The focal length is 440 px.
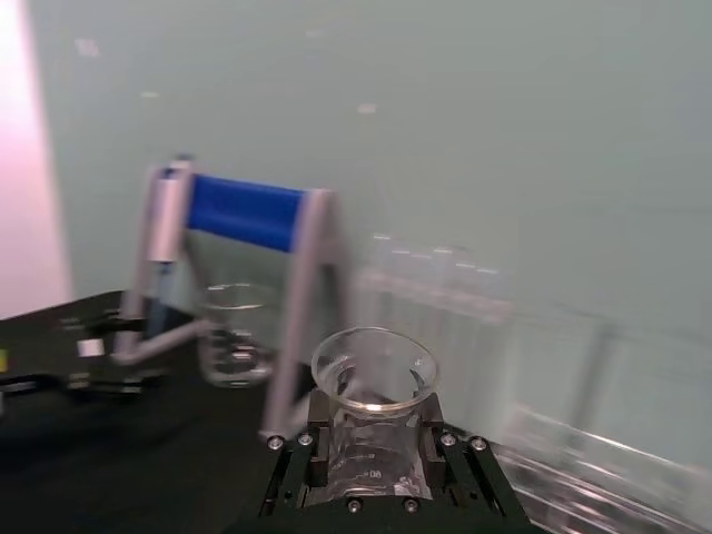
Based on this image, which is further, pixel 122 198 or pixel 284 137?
pixel 122 198

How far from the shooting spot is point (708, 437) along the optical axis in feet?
1.249

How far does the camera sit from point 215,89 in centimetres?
62.0

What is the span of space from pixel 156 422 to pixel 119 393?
5.02 inches

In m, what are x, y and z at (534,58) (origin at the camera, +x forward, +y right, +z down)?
(0.389, 0.162, -0.187)

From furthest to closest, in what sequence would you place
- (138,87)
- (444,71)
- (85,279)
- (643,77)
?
(85,279) → (138,87) → (444,71) → (643,77)

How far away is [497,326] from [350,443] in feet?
1.089

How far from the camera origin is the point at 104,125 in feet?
2.622

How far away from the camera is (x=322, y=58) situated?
0.511 meters

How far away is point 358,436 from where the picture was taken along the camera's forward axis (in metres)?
0.145

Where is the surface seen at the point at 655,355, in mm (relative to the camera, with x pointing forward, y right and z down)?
(389, 271, 79)

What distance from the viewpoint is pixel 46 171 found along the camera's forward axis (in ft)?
3.127

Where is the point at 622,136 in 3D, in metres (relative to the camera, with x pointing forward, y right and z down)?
(0.366, 0.227, -0.111)

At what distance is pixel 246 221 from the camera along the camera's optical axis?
0.503 m

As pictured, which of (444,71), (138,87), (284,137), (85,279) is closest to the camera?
(444,71)

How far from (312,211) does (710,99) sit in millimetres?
341

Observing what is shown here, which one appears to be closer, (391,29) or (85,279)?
(391,29)

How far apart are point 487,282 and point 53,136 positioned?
3.138 feet

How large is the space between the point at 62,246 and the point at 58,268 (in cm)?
5.6

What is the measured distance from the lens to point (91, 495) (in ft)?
1.297

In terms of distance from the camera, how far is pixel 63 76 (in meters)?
0.839

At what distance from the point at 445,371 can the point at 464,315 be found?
7.7 centimetres

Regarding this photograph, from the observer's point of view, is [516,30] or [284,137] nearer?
[516,30]
